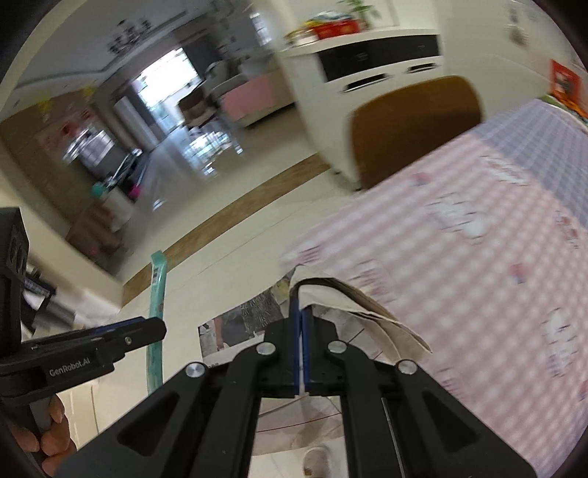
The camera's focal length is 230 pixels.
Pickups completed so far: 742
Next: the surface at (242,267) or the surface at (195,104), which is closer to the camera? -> The surface at (242,267)
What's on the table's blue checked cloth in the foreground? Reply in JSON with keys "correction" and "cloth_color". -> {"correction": "The checked cloth in the foreground is not blue", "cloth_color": "pink and white"}
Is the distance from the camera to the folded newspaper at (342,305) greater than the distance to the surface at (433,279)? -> No
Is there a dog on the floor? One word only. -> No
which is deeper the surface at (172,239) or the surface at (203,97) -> The surface at (203,97)
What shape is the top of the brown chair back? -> The top of the brown chair back is rounded.
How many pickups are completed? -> 742 pickups
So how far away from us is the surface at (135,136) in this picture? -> 3.99m
